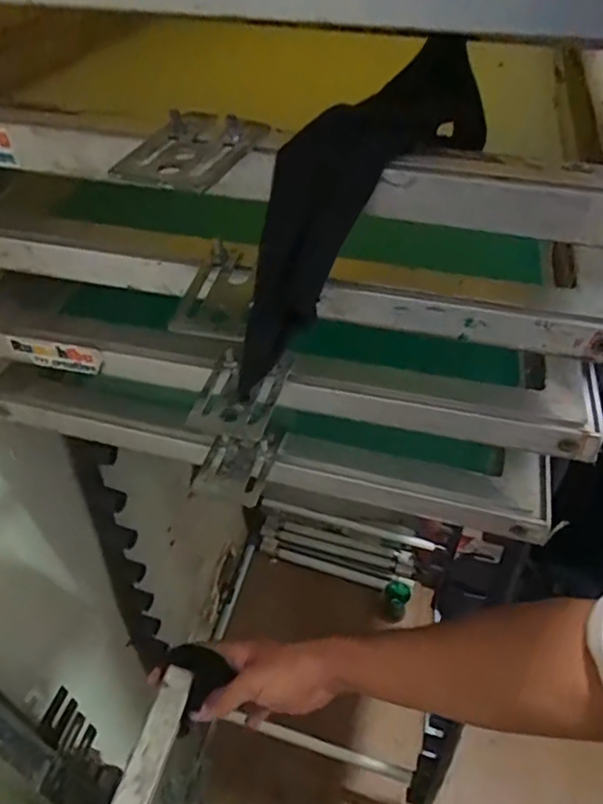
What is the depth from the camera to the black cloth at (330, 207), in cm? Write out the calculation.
Edge pixels: (485, 121), (237, 388)
Physical size across the view ≈ 19.5 cm
Size in the image = sqrt((485 - 237)^2 + (388 - 121)^2) = 364 px
Focal length ≈ 590 px
Depth = focal length * physical size / size in the image = 590 * 19.5 / 364 = 31.6 cm
